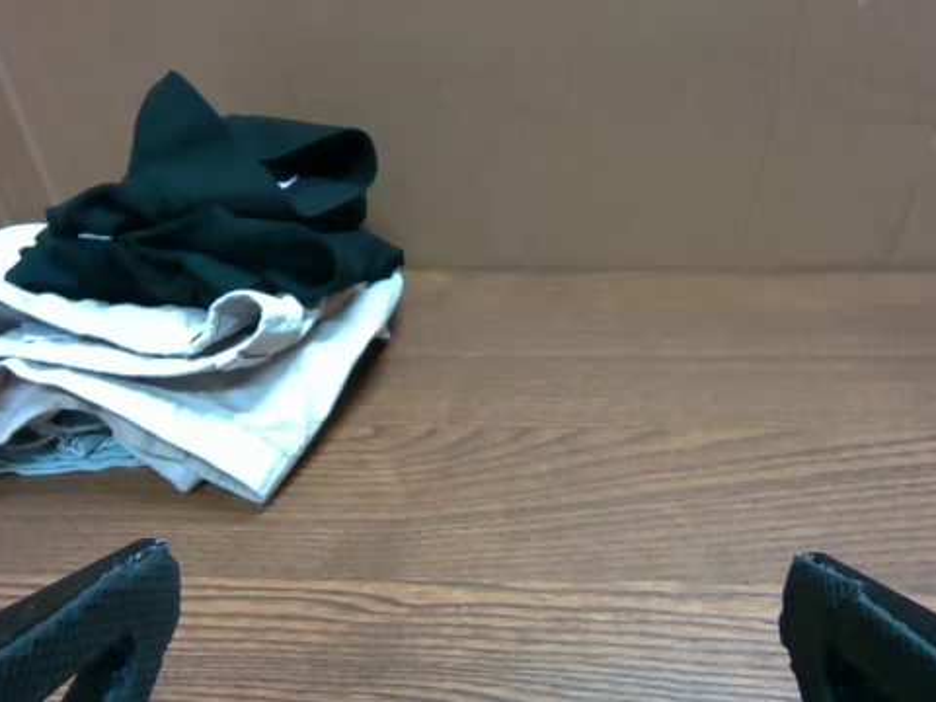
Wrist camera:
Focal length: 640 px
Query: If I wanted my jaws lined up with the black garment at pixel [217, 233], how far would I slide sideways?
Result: 0.152 meters to the left.
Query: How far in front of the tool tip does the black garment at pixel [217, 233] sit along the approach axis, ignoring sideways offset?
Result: 0.279 meters.
